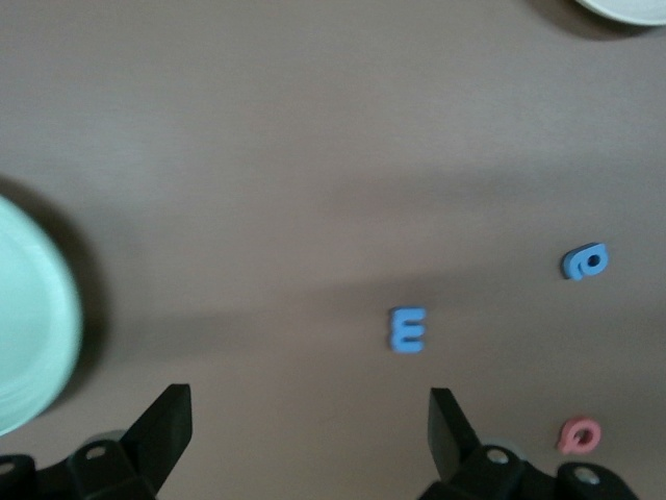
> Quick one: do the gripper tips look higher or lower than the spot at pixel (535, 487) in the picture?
higher
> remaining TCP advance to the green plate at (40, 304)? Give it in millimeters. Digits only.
128
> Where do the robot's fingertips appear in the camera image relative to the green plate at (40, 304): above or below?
below
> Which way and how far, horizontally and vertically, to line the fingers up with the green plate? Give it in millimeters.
left 205; up 15
